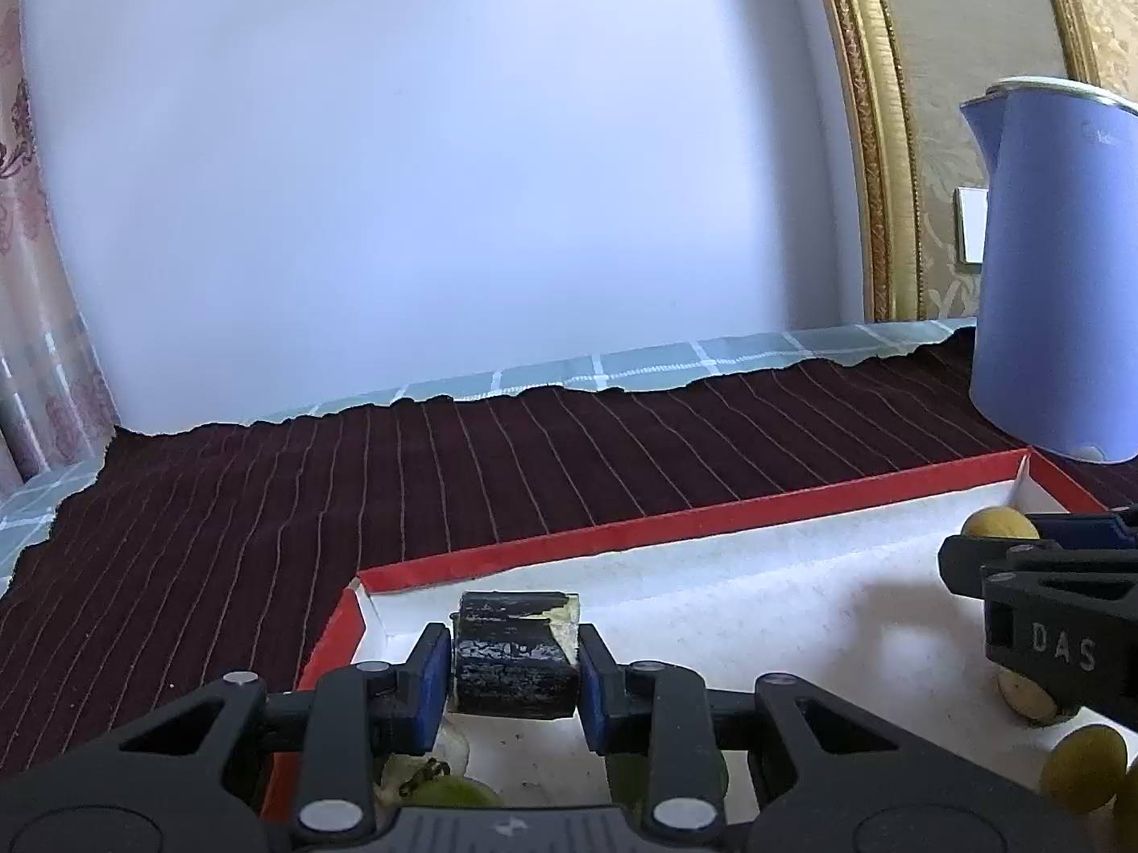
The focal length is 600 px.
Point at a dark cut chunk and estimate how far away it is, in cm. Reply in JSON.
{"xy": [511, 663], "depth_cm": 13.3}
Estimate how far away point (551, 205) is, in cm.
69.6
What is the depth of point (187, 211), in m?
0.76
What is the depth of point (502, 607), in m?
0.14
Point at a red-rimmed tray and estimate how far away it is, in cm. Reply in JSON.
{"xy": [597, 533], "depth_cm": 23.0}
